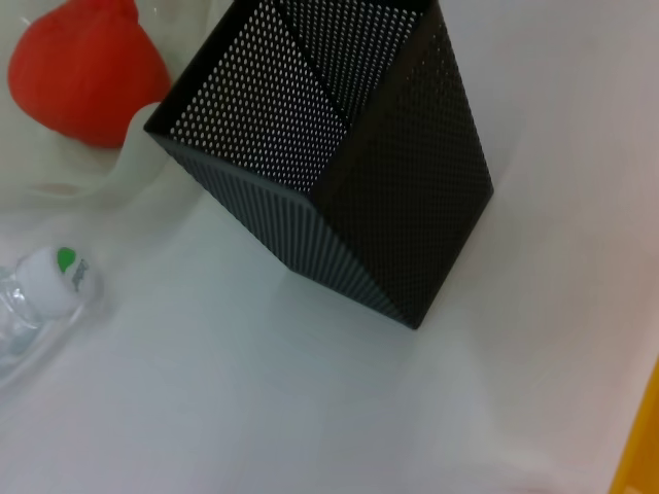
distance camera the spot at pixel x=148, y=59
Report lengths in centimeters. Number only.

34.5

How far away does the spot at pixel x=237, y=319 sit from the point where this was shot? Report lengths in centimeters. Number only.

28.8

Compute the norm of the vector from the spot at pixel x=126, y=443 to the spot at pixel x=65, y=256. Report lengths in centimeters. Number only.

9.5

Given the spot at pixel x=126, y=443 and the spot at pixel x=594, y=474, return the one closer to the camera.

spot at pixel x=594, y=474

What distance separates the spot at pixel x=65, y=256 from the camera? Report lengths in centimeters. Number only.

30.7

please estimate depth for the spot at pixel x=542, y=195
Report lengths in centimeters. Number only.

26.0

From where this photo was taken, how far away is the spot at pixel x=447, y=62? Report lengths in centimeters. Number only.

19.2

